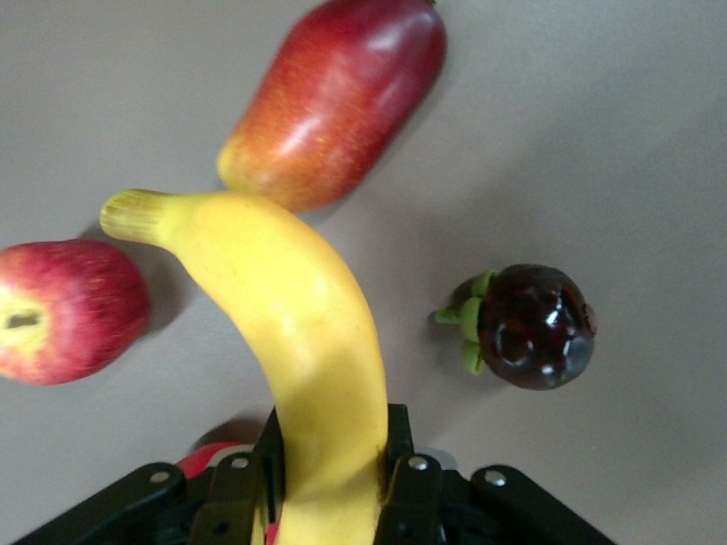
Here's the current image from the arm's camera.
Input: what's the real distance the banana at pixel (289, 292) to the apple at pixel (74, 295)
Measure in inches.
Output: 5.2 in
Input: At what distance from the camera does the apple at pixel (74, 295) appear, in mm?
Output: 195 mm
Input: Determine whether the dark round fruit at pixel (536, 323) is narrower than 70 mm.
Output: yes
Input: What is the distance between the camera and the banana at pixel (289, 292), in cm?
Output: 12.2 cm
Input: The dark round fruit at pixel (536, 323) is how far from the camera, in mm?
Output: 199 mm
